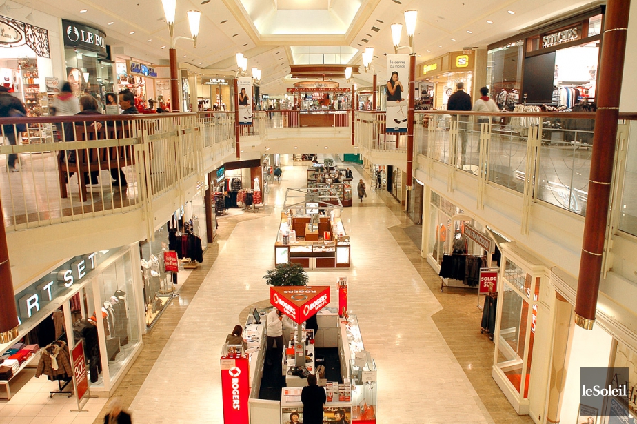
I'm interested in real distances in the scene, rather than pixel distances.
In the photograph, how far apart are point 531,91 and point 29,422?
1282 centimetres

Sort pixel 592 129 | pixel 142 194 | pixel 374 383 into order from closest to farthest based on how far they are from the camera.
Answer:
1. pixel 592 129
2. pixel 142 194
3. pixel 374 383

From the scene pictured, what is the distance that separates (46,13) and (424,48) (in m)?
12.0

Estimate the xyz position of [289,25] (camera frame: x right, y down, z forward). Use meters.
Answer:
(-1.29, -8.38, 21.19)

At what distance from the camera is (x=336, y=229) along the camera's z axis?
15359 millimetres

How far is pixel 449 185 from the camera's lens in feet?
28.2

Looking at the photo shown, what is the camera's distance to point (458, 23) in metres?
12.7

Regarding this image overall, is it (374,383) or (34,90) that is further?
(34,90)

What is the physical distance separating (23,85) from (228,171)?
54.4 feet

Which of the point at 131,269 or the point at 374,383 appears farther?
the point at 131,269

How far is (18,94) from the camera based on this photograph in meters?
9.89

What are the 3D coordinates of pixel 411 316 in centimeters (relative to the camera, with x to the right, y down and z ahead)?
(208, 235, 1058)

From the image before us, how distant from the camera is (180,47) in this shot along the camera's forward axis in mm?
16766

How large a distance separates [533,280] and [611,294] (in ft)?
10.5

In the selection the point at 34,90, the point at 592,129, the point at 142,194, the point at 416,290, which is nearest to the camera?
the point at 592,129

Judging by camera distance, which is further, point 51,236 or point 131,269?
point 131,269

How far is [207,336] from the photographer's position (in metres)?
9.73

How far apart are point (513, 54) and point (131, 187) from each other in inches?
438

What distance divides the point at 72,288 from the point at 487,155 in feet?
21.0

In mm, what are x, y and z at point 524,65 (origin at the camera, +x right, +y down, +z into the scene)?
(5446, -3886, 12461)

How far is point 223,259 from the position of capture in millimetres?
14844

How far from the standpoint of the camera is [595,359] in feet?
18.7

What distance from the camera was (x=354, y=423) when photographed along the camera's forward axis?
6652 millimetres
